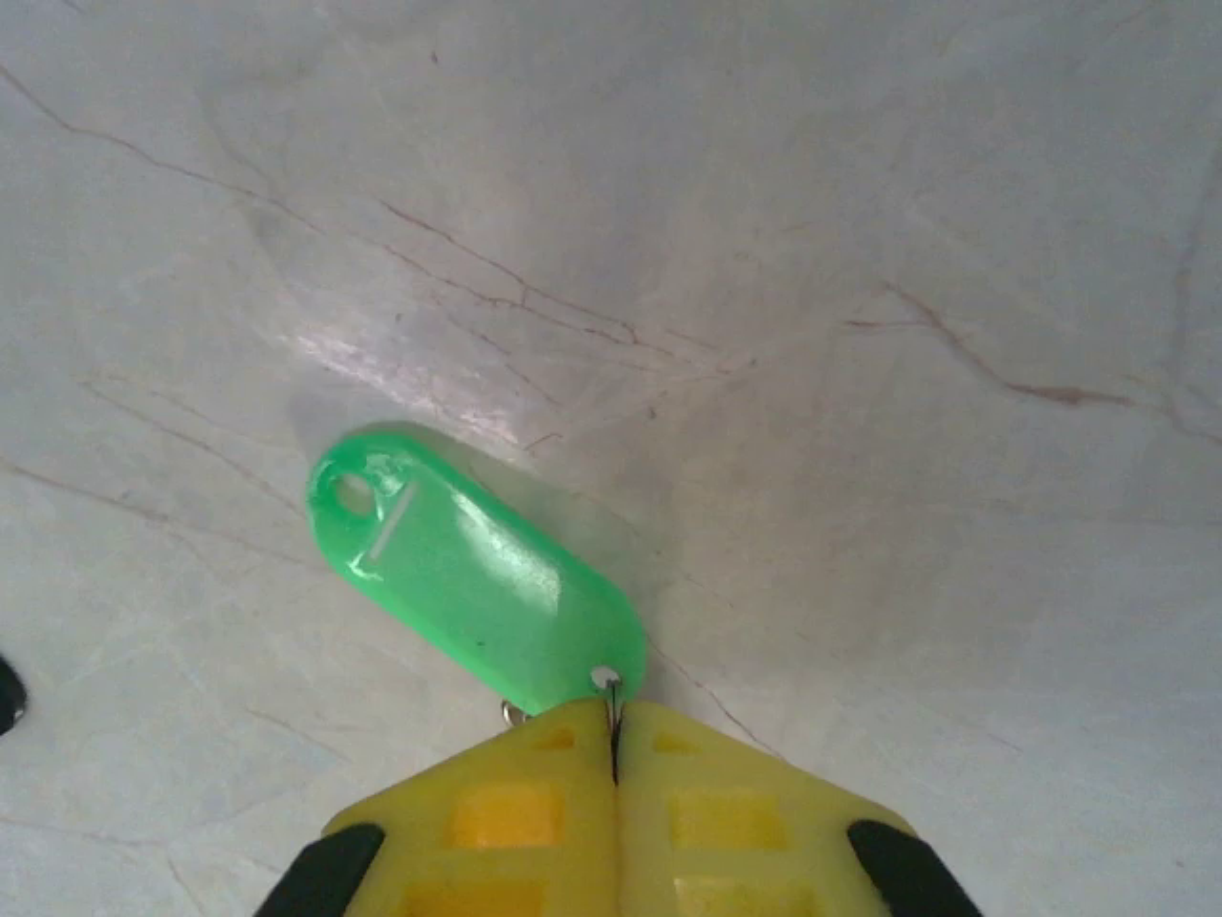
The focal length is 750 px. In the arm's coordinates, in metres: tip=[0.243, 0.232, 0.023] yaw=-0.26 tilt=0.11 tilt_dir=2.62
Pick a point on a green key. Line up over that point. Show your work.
Green key: at (476, 572)
Spot straight below the gripper: (621, 689)
Offset right in the picture ≈ -0.019 m
Offset up in the picture ≈ 0.018 m
Picture right, in the arm's axes = (cos(yaw), sin(yaw)) = (cos(-0.26), sin(-0.26)) = (0.966, -0.257)
Picture up, in the arm's axes = (-sin(yaw), cos(yaw)) = (0.257, 0.966)
Move = offset right × picture right + offset up × picture up = -0.019 × (0.966, -0.257) + 0.018 × (0.257, 0.966) = (-0.014, 0.022) m
New position = tip + move = (0.243, 0.232) + (-0.014, 0.022) = (0.229, 0.254) m
Distance to move = √((-0.014)² + 0.022²) = 0.026 m
Lined up already (within 0.02 m)? 0.026 ≥ 0.02, so no
